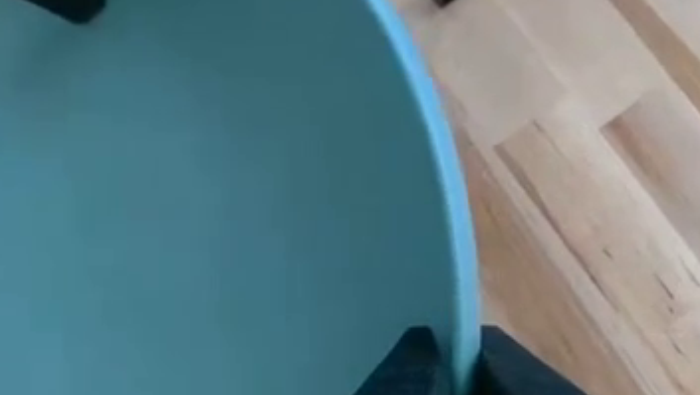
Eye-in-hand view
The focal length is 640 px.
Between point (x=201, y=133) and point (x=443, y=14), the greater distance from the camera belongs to point (x=443, y=14).
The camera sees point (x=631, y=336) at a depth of 11.6 inches.
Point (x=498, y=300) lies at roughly 12.1 inches from the camera.
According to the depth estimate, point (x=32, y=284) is 6.8 inches from the camera.
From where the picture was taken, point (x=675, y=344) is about 11.4 inches away.
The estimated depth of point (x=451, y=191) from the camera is 4.1 inches.
